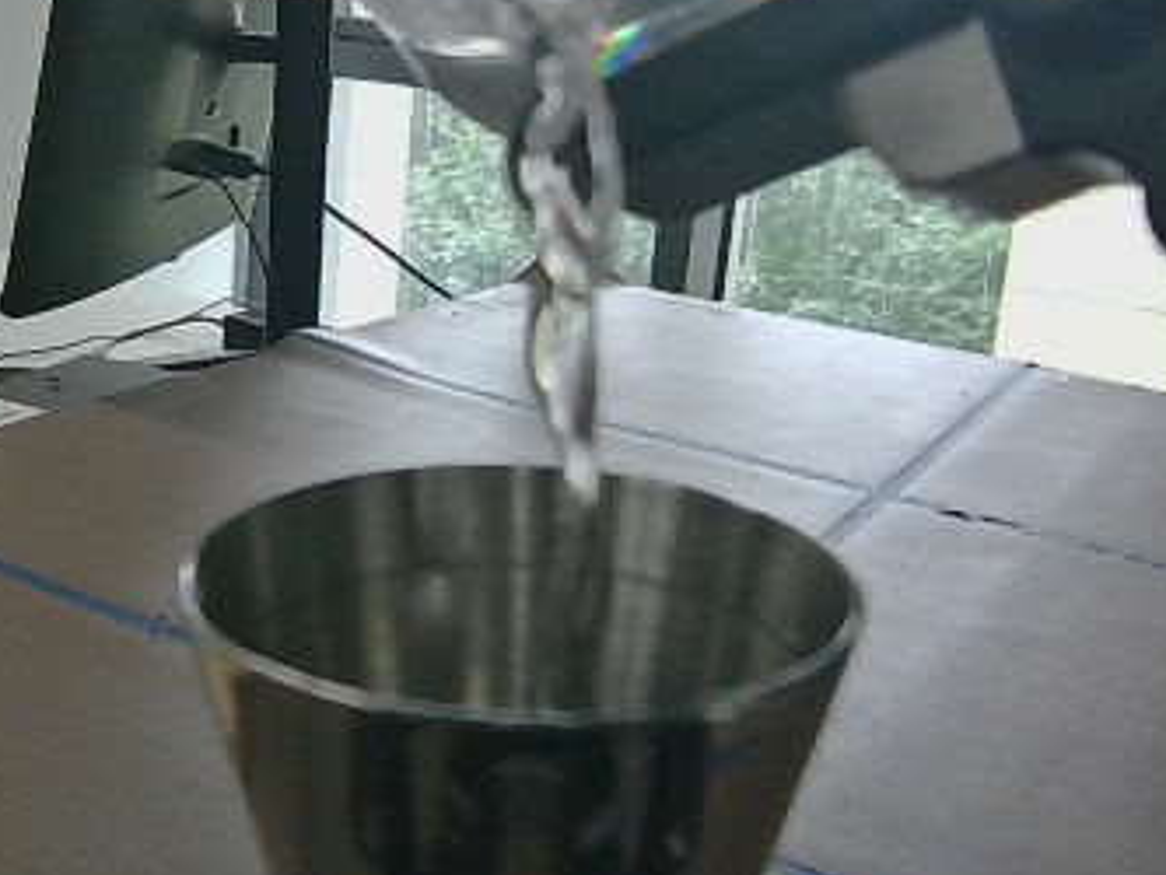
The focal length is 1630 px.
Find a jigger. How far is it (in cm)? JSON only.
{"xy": [526, 740], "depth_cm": 9.8}
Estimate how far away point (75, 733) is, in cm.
55.6
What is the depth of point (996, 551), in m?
0.81
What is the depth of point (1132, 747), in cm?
61.1
